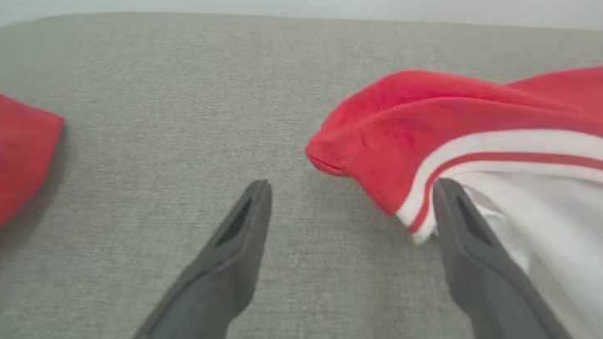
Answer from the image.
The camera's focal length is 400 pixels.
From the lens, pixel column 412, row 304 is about 17.2 centimeters away.
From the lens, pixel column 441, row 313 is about 16.9 centimeters away.
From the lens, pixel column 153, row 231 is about 21.1 centimeters away.
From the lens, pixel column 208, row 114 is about 27.5 centimeters away.
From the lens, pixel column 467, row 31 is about 34.3 centimeters away.
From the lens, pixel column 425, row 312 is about 17.0 centimeters away.
